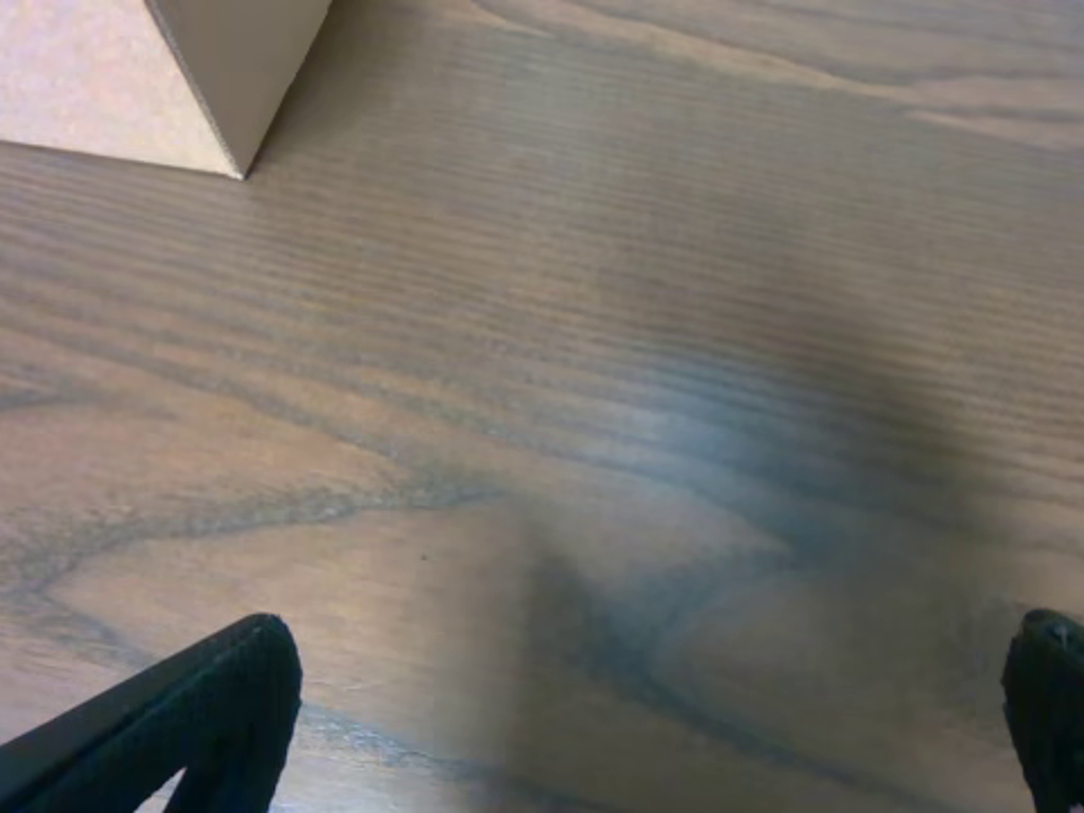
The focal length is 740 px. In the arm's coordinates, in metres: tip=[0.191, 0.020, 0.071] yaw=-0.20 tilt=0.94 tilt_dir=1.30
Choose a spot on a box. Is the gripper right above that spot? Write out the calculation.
Box: at (141, 80)
Spot straight below the gripper: (607, 733)
Error right in the image ≈ -0.140 m
Error up in the image ≈ 0.162 m
Image right, in the arm's axes = (cos(yaw), sin(yaw)) = (cos(-0.20), sin(-0.20)) = (0.980, -0.199)
Image up, in the arm's axes = (-sin(yaw), cos(yaw)) = (0.199, 0.980)
Move = error right × image right + error up × image up = -0.140 × (0.980, -0.199) + 0.162 × (0.199, 0.980) = (-0.105, 0.187) m
Goal = tip + move = (0.191, 0.020) + (-0.105, 0.187) = (0.086, 0.207) m
Length of the move = √((-0.105)² + 0.187²) = 0.214 m
Lined up (within 0.02 m)? 0.214 ≥ 0.02, so no
